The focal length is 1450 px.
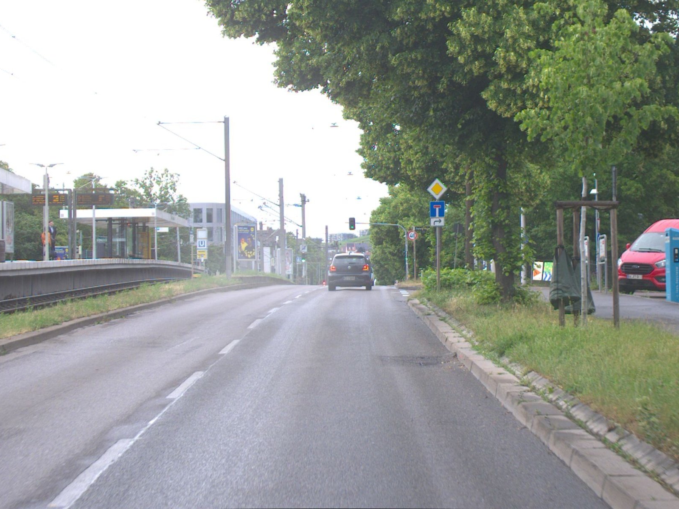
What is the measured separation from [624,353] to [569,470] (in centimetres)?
599

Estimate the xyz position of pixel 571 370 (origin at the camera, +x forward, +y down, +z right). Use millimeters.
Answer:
(14310, 1139, 2279)

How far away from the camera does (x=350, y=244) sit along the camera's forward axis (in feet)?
181

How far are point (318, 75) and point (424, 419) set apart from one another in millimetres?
21200

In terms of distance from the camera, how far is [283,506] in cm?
859

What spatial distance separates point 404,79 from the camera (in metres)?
30.3

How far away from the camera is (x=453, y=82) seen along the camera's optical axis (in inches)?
1087

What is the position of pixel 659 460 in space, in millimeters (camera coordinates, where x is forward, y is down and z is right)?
(9240, 1300, 2031)

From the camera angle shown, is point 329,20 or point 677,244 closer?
point 329,20

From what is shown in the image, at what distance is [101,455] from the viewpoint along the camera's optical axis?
10.6 metres

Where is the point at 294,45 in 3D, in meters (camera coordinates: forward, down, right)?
(33.15, -4.73, -1.03)

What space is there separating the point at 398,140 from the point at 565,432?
50369 millimetres

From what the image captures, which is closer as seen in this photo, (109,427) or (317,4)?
(109,427)

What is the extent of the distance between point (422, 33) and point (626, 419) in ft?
57.3

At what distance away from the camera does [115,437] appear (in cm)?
1167

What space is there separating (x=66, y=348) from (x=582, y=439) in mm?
12390

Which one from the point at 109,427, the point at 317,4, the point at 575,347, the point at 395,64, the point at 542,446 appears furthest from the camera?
the point at 395,64

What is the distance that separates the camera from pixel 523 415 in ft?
43.3

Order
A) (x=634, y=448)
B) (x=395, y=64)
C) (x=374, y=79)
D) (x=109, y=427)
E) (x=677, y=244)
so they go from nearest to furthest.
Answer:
(x=634, y=448), (x=109, y=427), (x=395, y=64), (x=374, y=79), (x=677, y=244)

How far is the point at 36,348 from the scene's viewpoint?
21269 mm

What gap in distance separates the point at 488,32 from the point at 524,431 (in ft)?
47.9

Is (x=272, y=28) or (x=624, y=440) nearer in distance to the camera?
(x=624, y=440)

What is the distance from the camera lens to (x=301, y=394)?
14.8 meters
